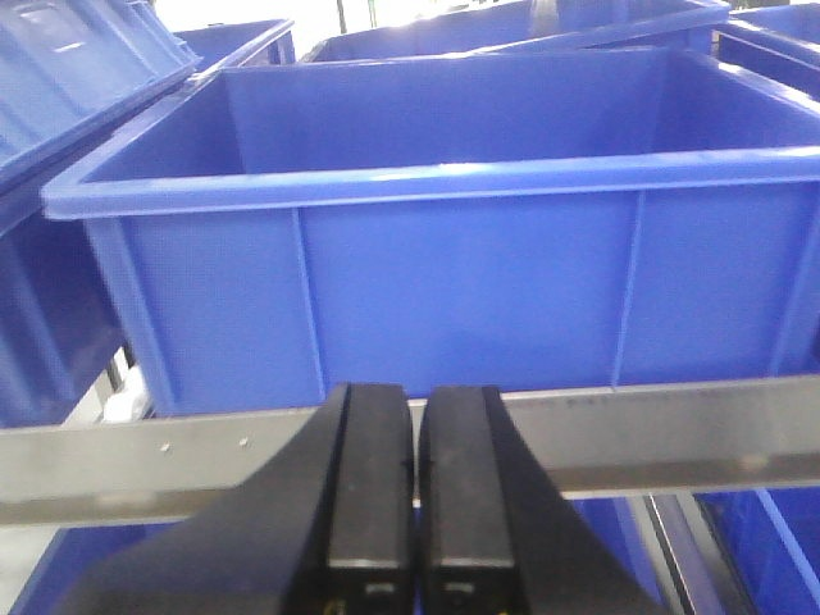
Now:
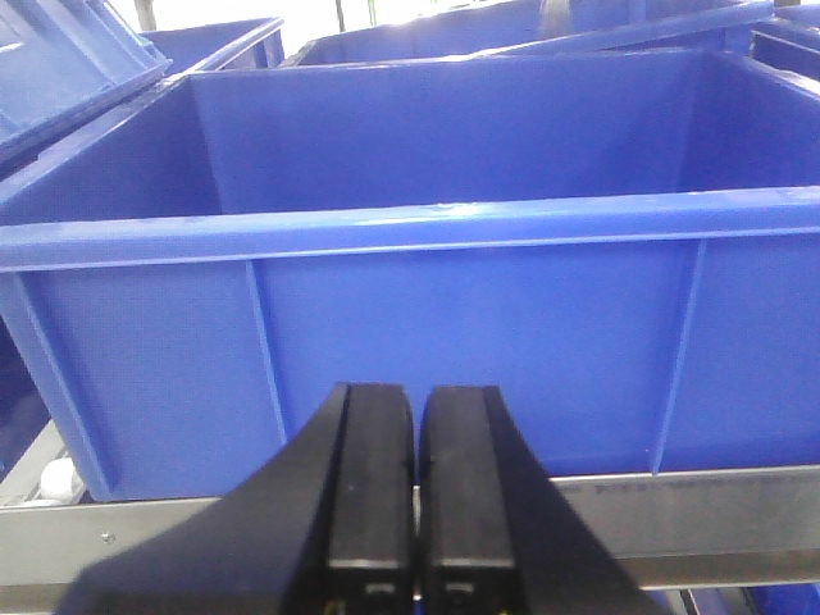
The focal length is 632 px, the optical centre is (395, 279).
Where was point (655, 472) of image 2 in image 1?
[614, 386]
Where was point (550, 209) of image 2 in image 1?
[525, 166]
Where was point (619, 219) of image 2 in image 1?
[578, 173]
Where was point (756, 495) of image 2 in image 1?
[697, 405]
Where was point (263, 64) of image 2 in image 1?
[276, 60]
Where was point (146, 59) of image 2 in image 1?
[182, 56]
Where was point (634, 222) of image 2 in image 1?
[590, 175]
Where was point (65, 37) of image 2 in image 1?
[117, 37]
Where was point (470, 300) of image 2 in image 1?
[465, 241]
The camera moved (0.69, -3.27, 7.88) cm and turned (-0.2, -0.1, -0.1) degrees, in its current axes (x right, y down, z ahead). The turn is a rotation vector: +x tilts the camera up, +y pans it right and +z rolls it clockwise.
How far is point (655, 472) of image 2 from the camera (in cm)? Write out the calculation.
Match in image 1: (614, 386)
Lens distortion: small
Corrected for the turn = (614, 386) rotated by (0.2, 0.1, 0.1) degrees = (615, 384)
Disparity in y = 384 − 472 = -88 px
Pixels from centre = 384 − 279 = 105 px
Depth = (focal length × move down − pixels from centre × move ahead) ÷ disparity = (632 × (-3.27) − 105 × 7.88) ÷ (-88) = (-2066.64 − 827.4) ÷ (-88) = -2894.04 ÷ (-88) = 32.9 cm
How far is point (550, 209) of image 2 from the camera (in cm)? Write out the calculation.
Match in image 1: (525, 166)
Lens distortion: small
Corrected for the turn = (525, 166) rotated by (0.2, 0.1, 0.1) degrees = (526, 164)
Disparity in y = 164 − 209 = -45 px
Pixels from centre = 164 − 279 = -115 px
Depth = (focal length × move down − pixels from centre × move ahead) ÷ disparity = (632 × (-3.27) − (-115) × 7.88) ÷ (-45) = (-2066.64 − (-906.2)) ÷ (-45) = -1160.44 ÷ (-45) = 25.8 cm
